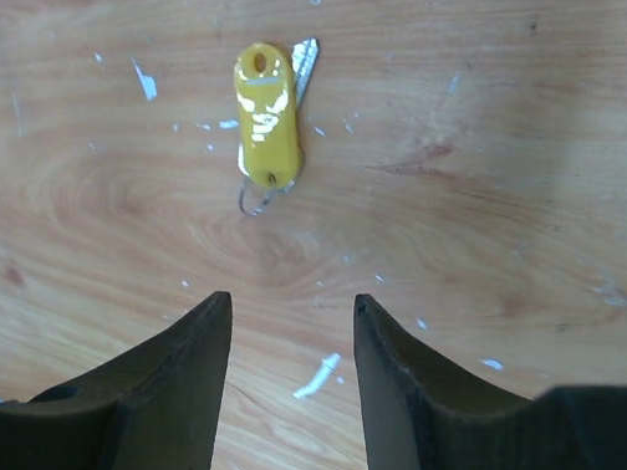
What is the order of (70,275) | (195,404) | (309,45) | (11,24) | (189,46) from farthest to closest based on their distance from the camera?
(70,275), (11,24), (189,46), (309,45), (195,404)

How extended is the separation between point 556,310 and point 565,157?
0.046m

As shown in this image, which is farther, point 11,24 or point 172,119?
point 11,24

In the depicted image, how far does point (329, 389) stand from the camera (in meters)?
0.198

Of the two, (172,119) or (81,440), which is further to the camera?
(172,119)

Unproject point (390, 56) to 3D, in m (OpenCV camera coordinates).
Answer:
(0.023, -0.054, 0.146)

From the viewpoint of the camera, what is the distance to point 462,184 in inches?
5.79

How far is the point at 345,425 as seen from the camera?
200 millimetres

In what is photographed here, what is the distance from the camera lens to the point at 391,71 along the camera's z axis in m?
0.147

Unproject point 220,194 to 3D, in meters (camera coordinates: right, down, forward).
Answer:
(-0.037, -0.016, 0.194)

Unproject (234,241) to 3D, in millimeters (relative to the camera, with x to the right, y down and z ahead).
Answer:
(-32, 3, 198)

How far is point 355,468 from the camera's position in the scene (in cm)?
20.5

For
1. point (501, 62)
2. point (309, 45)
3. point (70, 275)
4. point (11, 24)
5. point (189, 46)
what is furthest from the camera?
point (70, 275)

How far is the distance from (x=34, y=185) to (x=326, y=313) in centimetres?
17.5

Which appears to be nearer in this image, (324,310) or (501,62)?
(501,62)

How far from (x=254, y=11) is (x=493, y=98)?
84mm

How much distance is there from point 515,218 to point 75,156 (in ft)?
0.644

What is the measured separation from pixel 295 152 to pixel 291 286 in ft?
0.179

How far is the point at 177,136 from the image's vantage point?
195mm

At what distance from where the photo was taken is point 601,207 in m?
0.131

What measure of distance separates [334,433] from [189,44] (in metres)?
0.166

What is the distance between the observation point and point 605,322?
139 mm

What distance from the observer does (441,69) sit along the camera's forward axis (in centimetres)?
14.0
